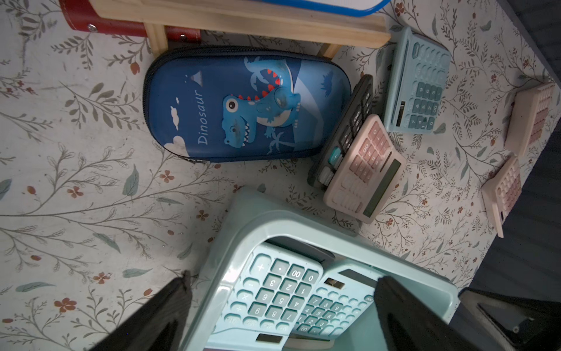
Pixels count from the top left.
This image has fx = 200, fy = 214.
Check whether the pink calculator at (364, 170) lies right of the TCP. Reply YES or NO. YES
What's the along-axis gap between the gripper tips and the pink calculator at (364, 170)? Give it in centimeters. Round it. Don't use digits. eighteen centimetres
